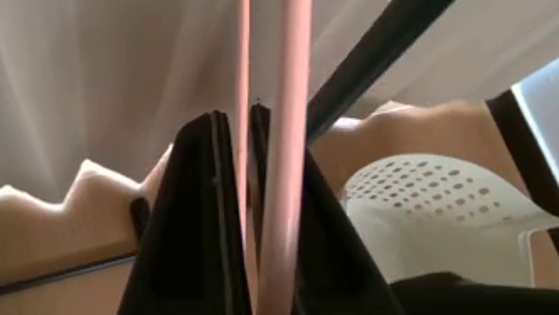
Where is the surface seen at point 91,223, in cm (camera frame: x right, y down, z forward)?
(-41.0, 14.4, 116.0)

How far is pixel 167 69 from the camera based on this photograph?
0.721 m

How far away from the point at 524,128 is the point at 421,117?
0.265 meters

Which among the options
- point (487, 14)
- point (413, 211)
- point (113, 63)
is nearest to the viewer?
point (113, 63)

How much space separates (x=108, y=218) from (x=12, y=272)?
0.752 ft

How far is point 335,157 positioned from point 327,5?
72.5cm

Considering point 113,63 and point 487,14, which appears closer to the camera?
point 113,63

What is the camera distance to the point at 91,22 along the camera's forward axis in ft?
2.106

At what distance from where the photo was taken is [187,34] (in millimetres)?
658

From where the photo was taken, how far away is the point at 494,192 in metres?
1.174

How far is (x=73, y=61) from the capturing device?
72.1 cm

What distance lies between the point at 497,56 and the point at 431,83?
5.83 inches

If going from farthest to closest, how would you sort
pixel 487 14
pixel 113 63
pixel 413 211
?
pixel 413 211, pixel 487 14, pixel 113 63

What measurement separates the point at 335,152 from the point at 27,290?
0.807 m

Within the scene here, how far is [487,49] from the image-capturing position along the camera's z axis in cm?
123.6

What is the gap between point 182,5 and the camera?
592 mm

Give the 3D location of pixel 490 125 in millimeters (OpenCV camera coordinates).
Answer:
(585, -91, 1643)

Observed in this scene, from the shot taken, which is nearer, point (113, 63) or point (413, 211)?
point (113, 63)

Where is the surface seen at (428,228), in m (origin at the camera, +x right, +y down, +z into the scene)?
(0.340, 0.163, 1.337)

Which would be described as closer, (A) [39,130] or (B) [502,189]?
(A) [39,130]

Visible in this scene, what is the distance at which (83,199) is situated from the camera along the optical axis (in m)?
1.175

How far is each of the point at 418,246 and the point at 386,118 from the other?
36.5 cm

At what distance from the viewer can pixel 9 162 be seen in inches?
33.45
